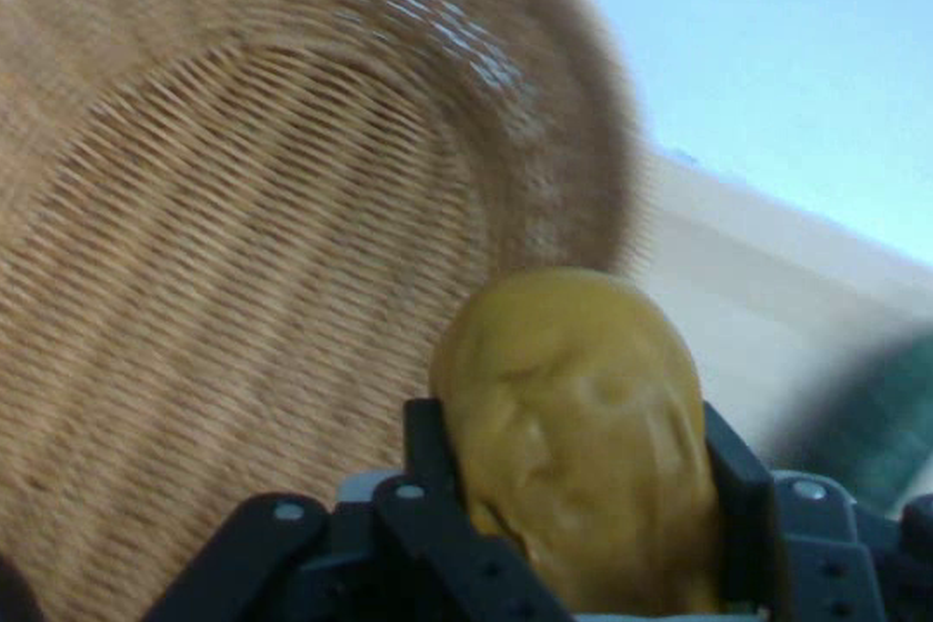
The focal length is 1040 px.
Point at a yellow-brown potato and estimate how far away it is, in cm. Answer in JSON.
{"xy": [565, 379], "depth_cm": 15.1}
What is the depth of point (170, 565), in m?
0.363
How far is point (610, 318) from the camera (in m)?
0.158
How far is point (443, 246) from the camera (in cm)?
38.8
